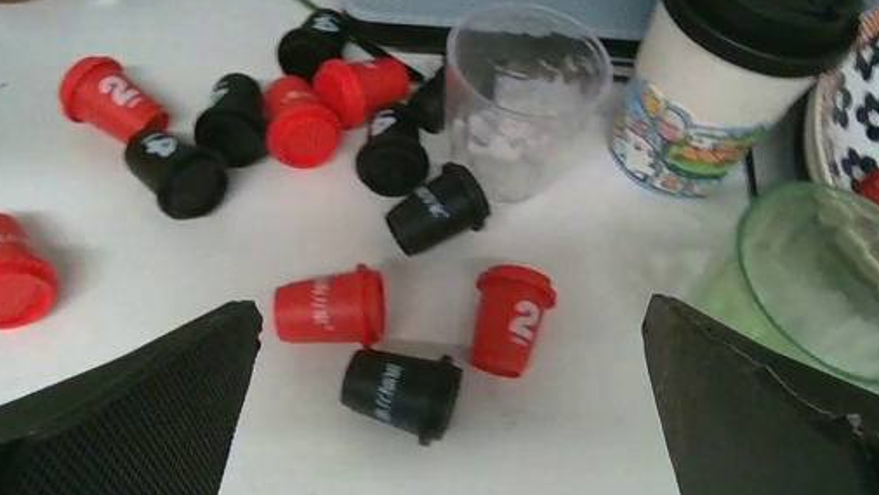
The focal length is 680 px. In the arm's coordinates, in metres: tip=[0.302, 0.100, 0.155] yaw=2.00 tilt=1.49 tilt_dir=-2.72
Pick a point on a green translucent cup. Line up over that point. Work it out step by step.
Green translucent cup: pixel (826, 280)
Spot straight below the gripper: (398, 493)
Error right in the image ~ 0.178 m
Error up in the image ~ 0.082 m
Image right, in the arm's axes = (cos(yaw), sin(yaw)) = (cos(2.00), sin(2.00)) = (-0.416, 0.909)
Image up, in the arm's axes = (-sin(yaw), cos(yaw)) = (-0.909, -0.416)
Move = error right * image right + error up * image up = 0.178 * (-0.416, 0.909) + 0.082 * (-0.909, -0.416) = (-0.149, 0.128) m
New position = tip + move = (0.302, 0.100) + (-0.149, 0.128) = (0.153, 0.228) m
Length of the move = sqrt((-0.149)**2 + 0.128**2) = 0.196 m
Lined up to begin with (within 0.02 m)? 0.196 >= 0.02, so no
